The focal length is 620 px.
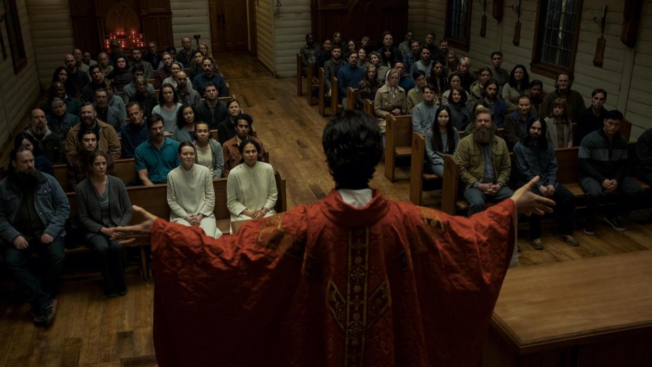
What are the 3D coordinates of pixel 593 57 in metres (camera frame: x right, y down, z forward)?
(3.50, -1.65, 8.14)

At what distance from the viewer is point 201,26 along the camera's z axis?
13109mm

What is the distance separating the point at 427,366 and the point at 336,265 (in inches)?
21.6

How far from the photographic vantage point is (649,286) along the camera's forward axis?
2.79 metres

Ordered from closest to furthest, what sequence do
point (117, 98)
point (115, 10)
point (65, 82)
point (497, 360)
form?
1. point (497, 360)
2. point (117, 98)
3. point (65, 82)
4. point (115, 10)

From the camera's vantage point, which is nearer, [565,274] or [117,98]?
[565,274]

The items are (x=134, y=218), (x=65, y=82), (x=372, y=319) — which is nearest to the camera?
(x=372, y=319)

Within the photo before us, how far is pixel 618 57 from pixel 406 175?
9.98 ft

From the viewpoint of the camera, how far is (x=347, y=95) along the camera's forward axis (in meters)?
8.98

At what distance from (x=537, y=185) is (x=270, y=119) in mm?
5196

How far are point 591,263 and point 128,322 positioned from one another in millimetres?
3181

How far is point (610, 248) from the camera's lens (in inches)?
219

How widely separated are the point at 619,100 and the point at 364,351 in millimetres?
6675

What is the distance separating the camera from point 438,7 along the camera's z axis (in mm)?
13008

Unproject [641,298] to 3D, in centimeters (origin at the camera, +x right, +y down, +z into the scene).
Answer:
(137, 50, 269)

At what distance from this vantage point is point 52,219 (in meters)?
4.66

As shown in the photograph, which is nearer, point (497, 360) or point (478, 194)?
point (497, 360)

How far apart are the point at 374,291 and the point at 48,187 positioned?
3334mm

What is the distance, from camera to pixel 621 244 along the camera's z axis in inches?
222

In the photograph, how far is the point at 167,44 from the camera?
12.9m

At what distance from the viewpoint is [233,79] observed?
1314cm

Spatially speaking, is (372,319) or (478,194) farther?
(478,194)

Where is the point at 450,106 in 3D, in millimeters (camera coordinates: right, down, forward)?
(1412, -871, 7043)
